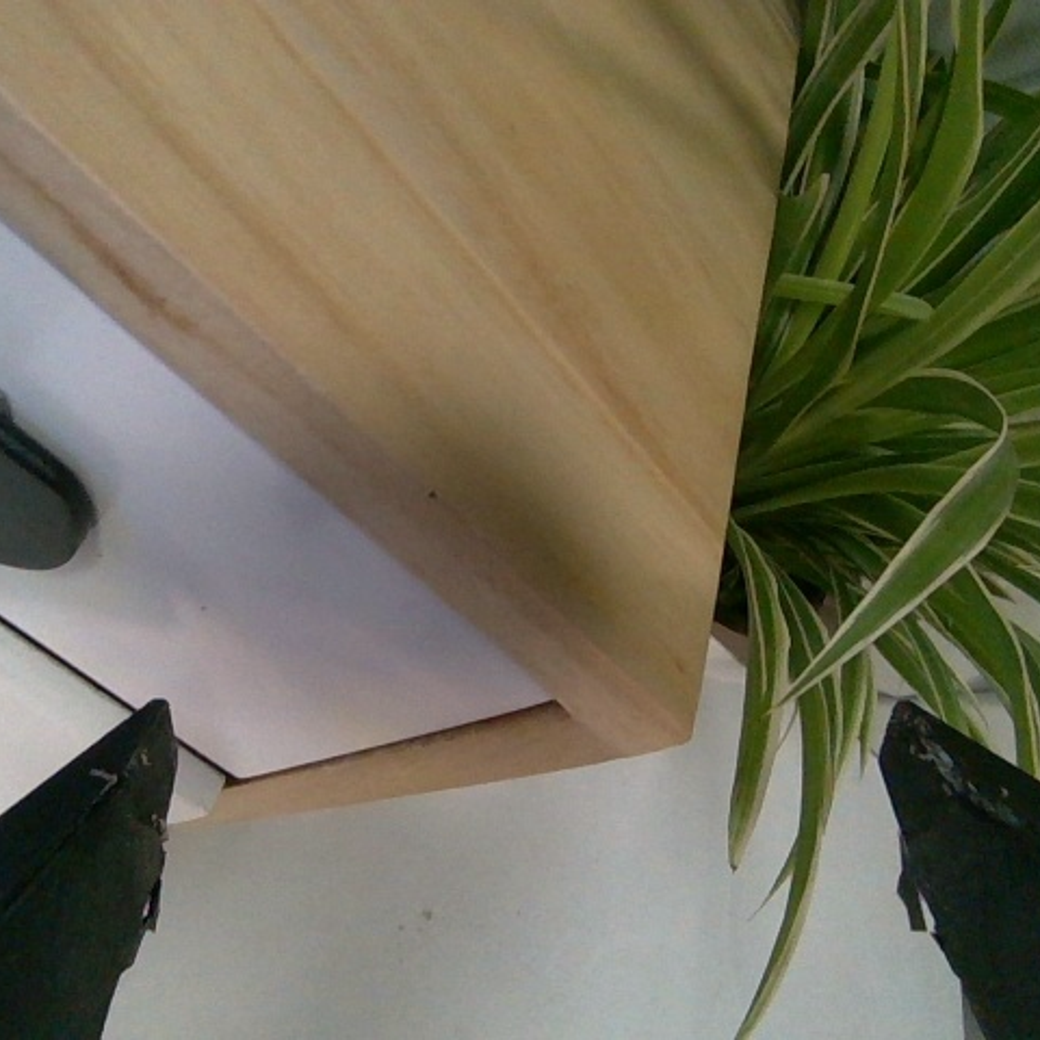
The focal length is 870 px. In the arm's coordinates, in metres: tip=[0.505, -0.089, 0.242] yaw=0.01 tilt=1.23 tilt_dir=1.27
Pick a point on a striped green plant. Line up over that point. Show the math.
Striped green plant: at (919, 434)
Where the gripper would land: (510, 723)
Gap right in the picture ≈ 0.145 m
Gap up in the picture ≈ 0.117 m
Picture right, in the arm's axes = (cos(yaw), sin(yaw)) = (cos(0.01), sin(0.01)) = (1.000, 0.010)
Picture up, in the arm's axes = (-sin(yaw), cos(yaw)) = (-0.010, 1.000)
Move = gap right × picture right + gap up × picture up = 0.145 × (1.000, 0.010) + 0.117 × (-0.010, 1.000) = (0.144, 0.118) m
Goal = tip + move = (0.505, -0.089) + (0.144, 0.118) = (0.649, 0.029) m
Length of the move = √(0.144² + 0.118²) = 0.186 m
Lined up to begin with (within 0.02 m)? 0.186 ≥ 0.02, so no
